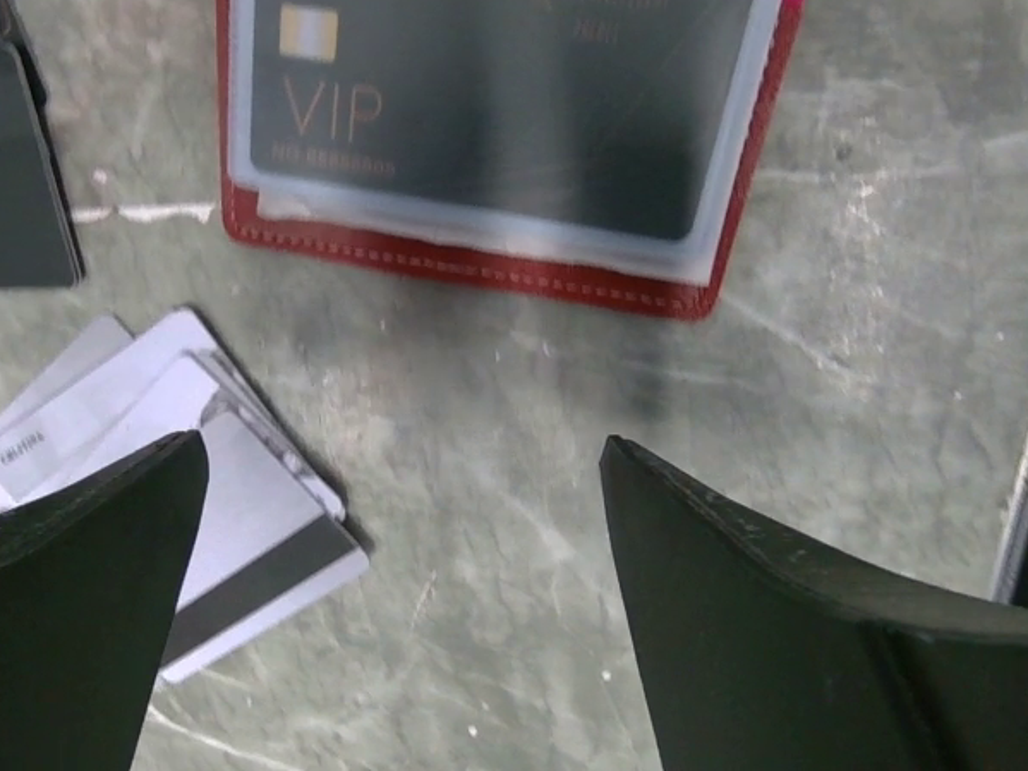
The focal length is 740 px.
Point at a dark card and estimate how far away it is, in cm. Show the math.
Location: (486, 76)
Edges: (253, 79), (728, 93)
Span in pixels = sqrt((728 - 253)^2 + (93 - 79)^2) = 475 px
True span ≈ 8.6 cm
Distance = focal length * true span / span in pixels = 740 * 8.6 / 475 = 13.4 cm
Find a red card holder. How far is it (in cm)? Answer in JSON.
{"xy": [325, 239], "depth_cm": 15.5}
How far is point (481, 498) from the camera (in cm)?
17.8
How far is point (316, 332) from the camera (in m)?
0.170
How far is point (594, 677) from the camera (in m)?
0.192
